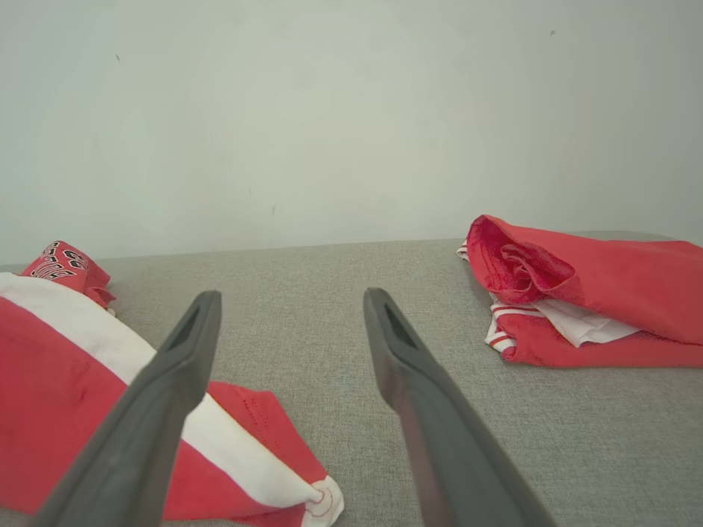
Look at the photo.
In this image, the depth of the surface at (x=472, y=158) is roughly 53 cm.
The photo places the surface at (x=550, y=304) at a depth of 27 cm.
Between the surface at (x=357, y=179) and the surface at (x=573, y=451), the object deeper in the scene is the surface at (x=357, y=179).
Taking depth into account, the surface at (x=550, y=304) and the surface at (x=155, y=185) are 55 cm apart.
distance from the surface at (x=532, y=409) to the surface at (x=571, y=379) is roughly 4 cm
The surface at (x=532, y=409) has a depth from the camera of 22 cm.
